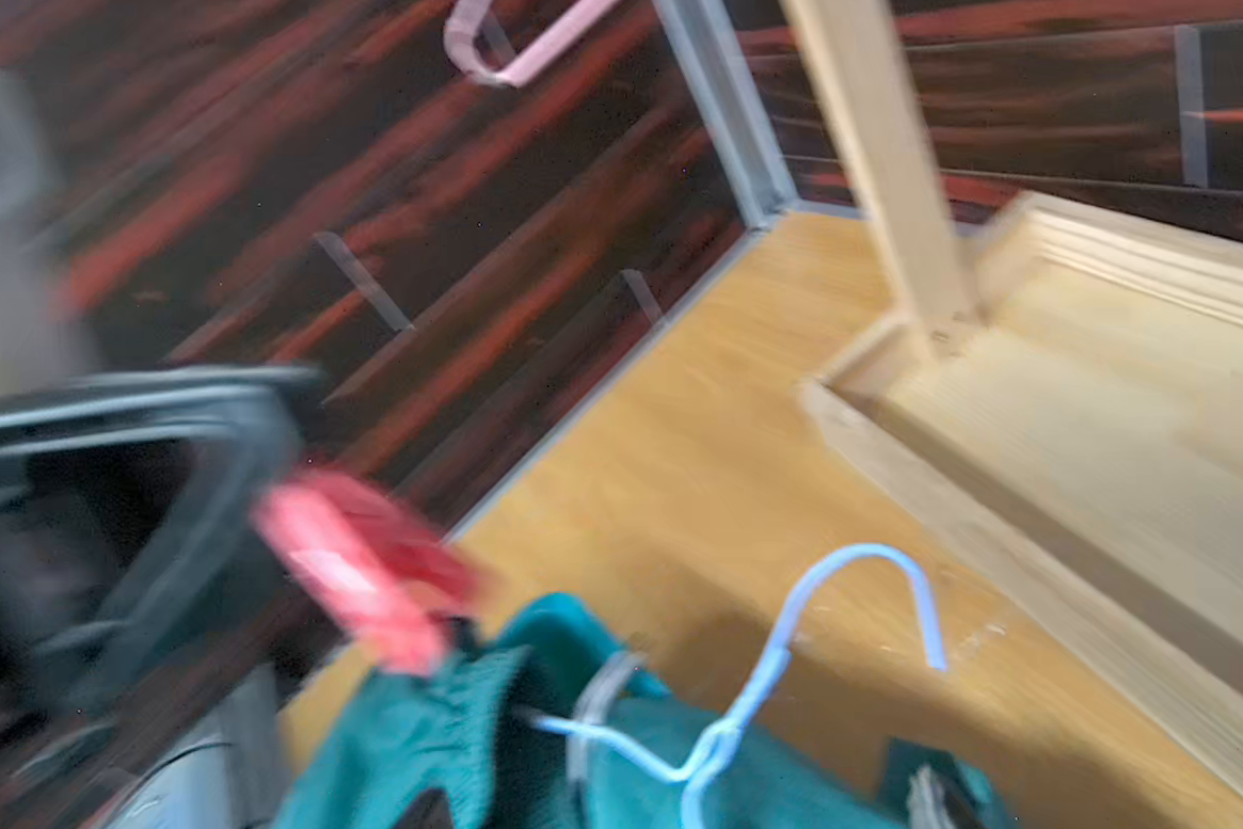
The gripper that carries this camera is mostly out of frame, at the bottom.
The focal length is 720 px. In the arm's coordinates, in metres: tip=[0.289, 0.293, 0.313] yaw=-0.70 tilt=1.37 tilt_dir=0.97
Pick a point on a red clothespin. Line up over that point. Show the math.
Red clothespin: at (362, 554)
Where the gripper would land: below the picture
Gap right in the picture ≈ -0.055 m
Gap up in the picture ≈ 0.048 m
Picture right, in the arm's axes = (cos(yaw), sin(yaw)) = (cos(-0.70), sin(-0.70)) = (0.765, -0.644)
Picture up, in the arm's axes = (-sin(yaw), cos(yaw)) = (0.644, 0.765)
Move = gap right × picture right + gap up × picture up = -0.055 × (0.765, -0.644) + 0.048 × (0.644, 0.765) = (-0.011, 0.072) m
Goal = tip + move = (0.289, 0.293) + (-0.011, 0.072) = (0.278, 0.365) m
Distance to move = √((-0.011)² + 0.072²) = 0.073 m
Lined up to begin with (within 0.02 m)? 0.073 ≥ 0.02, so no
